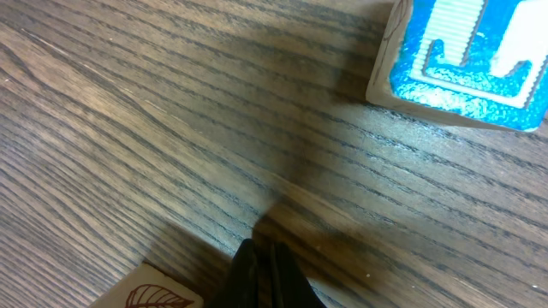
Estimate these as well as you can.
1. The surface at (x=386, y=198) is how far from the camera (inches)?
Roughly 3.5 in
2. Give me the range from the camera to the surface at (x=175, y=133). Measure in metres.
Roughly 0.099 m
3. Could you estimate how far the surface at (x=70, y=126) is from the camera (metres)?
Roughly 0.107 m
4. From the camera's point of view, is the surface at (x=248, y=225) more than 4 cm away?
Yep
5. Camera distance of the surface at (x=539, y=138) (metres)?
Roughly 0.079 m
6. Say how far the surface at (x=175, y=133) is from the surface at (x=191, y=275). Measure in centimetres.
Roughly 5.4 cm
